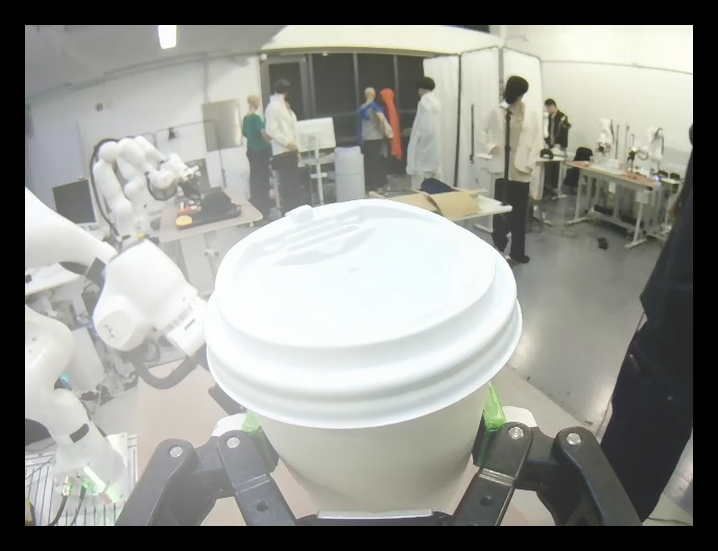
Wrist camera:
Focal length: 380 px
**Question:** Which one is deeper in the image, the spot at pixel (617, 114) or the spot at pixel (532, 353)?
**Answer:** The spot at pixel (617, 114)

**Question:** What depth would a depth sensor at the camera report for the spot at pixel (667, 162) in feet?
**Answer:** 12.1 feet

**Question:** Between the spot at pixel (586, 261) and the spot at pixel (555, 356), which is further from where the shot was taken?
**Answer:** The spot at pixel (586, 261)

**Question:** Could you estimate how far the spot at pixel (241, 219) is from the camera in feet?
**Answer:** 6.6 feet

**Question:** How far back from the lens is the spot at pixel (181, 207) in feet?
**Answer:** 7.0 feet

